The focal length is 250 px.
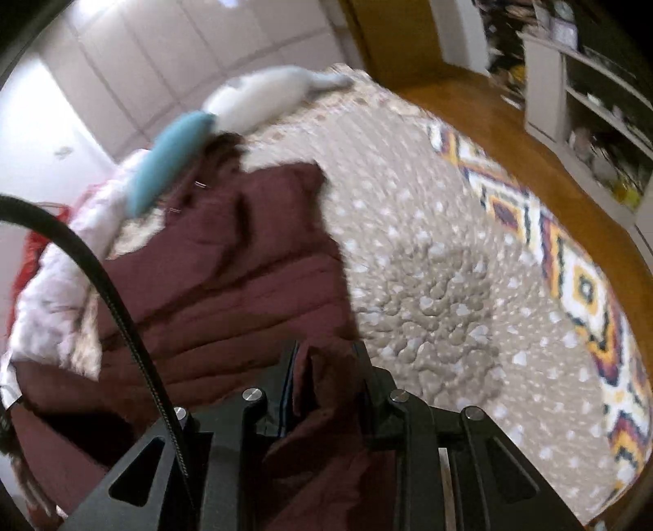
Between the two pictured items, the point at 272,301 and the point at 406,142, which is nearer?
the point at 272,301

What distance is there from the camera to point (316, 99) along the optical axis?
0.64 m

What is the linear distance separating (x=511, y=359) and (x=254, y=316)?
0.822ft

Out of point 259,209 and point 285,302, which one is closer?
point 285,302

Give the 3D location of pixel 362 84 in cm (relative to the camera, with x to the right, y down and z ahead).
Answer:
(13.1, -63.6, 61.6)

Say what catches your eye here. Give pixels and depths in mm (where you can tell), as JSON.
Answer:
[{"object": "cover", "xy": [429, 253], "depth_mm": 239}, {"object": "diamond-pattern blanket", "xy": [571, 278]}]

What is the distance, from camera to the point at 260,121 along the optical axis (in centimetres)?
64.3

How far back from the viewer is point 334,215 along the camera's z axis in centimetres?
32.0

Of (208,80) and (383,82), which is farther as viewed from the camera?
(383,82)

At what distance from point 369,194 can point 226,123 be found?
60.4 cm

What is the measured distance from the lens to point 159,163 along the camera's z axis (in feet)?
2.00

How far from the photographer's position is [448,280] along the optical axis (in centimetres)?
21.7

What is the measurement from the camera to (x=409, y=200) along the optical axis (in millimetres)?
286

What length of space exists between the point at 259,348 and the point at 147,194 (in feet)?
2.42

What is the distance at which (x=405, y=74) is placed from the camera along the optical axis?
1.85 m

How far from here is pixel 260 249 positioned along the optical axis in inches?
10.88

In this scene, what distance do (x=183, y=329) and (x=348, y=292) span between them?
8.51 inches

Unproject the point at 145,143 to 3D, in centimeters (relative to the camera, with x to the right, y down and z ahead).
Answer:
(-152.0, -119.4, 152.6)
